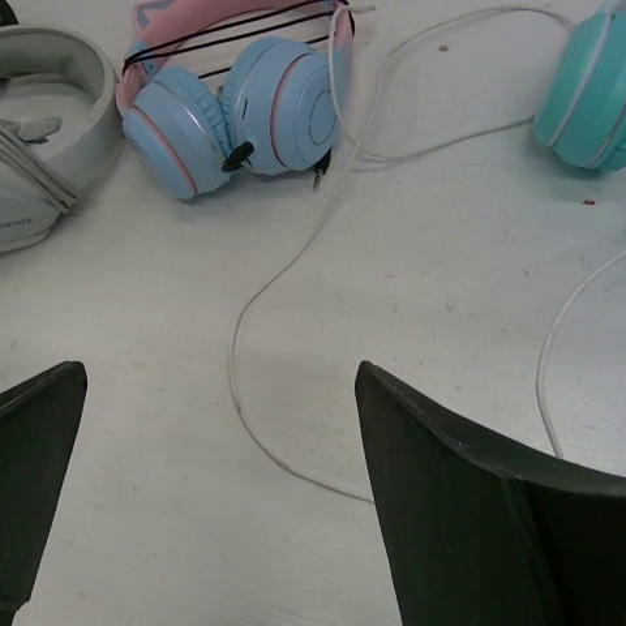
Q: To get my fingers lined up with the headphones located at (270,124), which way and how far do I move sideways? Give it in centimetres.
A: 2.3 centimeters right
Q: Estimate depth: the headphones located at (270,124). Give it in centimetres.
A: 29.8 centimeters
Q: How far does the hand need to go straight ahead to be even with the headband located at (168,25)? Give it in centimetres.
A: 36.2 centimeters
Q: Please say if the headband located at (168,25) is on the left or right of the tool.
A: left
